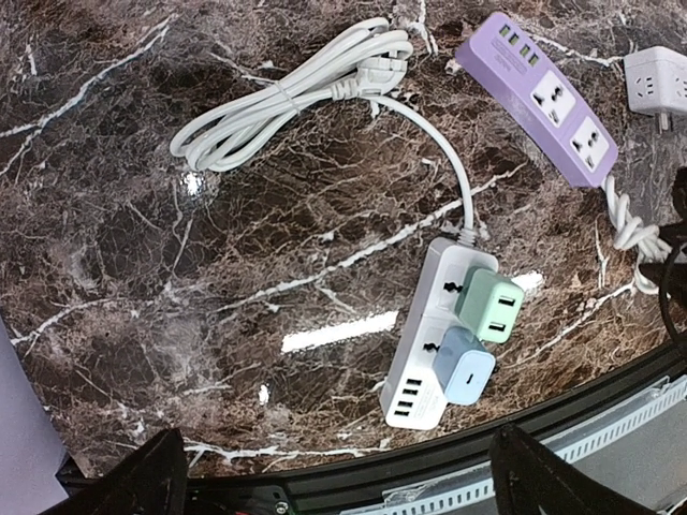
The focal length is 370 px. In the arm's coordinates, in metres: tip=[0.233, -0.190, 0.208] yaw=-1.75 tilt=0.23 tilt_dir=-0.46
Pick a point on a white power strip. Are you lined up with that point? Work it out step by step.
White power strip: at (413, 401)
Spot straight below the gripper: (324, 278)
Offset right in the picture ≈ 0.069 m
Offset up in the picture ≈ -0.099 m
Picture right, in the arm's axes = (cos(yaw), sin(yaw)) = (cos(-1.75), sin(-1.75)) = (-0.178, -0.984)
Picture up, in the arm's axes = (-sin(yaw), cos(yaw)) = (0.984, -0.178)
Move = offset right × picture right + offset up × picture up = 0.069 × (-0.178, -0.984) + (-0.099) × (0.984, -0.178) = (-0.110, -0.050) m
New position = tip + move = (0.233, -0.190) + (-0.110, -0.050) = (0.123, -0.240) m
Distance to move = √((-0.110)² + (-0.050)²) = 0.121 m
Lined up (within 0.02 m)? 0.121 ≥ 0.02, so no
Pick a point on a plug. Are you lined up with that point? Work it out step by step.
Plug: at (490, 303)
Spot straight below the gripper: (324, 278)
Offset right in the picture ≈ 0.102 m
Offset up in the picture ≈ -0.001 m
Picture right, in the arm's axes = (cos(yaw), sin(yaw)) = (cos(-1.75), sin(-1.75)) = (-0.178, -0.984)
Picture up, in the arm's axes = (-sin(yaw), cos(yaw)) = (0.984, -0.178)
Move = offset right × picture right + offset up × picture up = 0.102 × (-0.178, -0.984) + (-0.001) × (0.984, -0.178) = (-0.019, -0.100) m
New position = tip + move = (0.233, -0.190) + (-0.019, -0.100) = (0.214, -0.290) m
Distance to move = √((-0.019)² + (-0.100)²) = 0.102 m
Lined up (within 0.02 m)? 0.102 ≥ 0.02, so no
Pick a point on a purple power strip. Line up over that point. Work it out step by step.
Purple power strip: at (499, 54)
Spot straight below the gripper: (324, 278)
Offset right in the picture ≈ 0.129 m
Offset up in the picture ≈ 0.170 m
Picture right, in the arm's axes = (cos(yaw), sin(yaw)) = (cos(-1.75), sin(-1.75)) = (-0.178, -0.984)
Picture up, in the arm's axes = (-sin(yaw), cos(yaw)) = (0.984, -0.178)
Move = offset right × picture right + offset up × picture up = 0.129 × (-0.178, -0.984) + 0.170 × (0.984, -0.178) = (0.144, -0.157) m
New position = tip + move = (0.233, -0.190) + (0.144, -0.157) = (0.377, -0.347) m
Distance to move = √(0.144² + (-0.157)²) = 0.213 m
Already lined up (within 0.02 m)? 0.213 ≥ 0.02, so no
